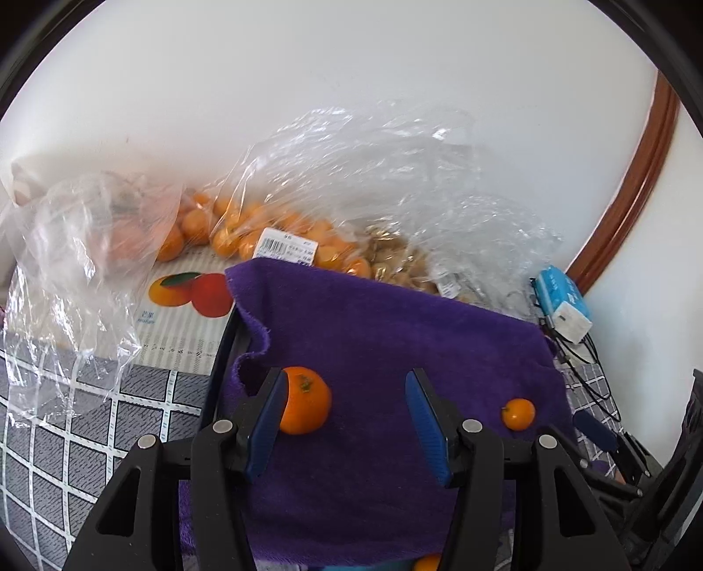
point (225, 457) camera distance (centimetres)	6.2
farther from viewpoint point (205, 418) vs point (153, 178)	point (153, 178)
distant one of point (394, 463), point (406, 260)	point (406, 260)
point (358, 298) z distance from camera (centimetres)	23.0
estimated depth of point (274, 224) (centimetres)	25.2
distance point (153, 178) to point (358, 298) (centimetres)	30.1
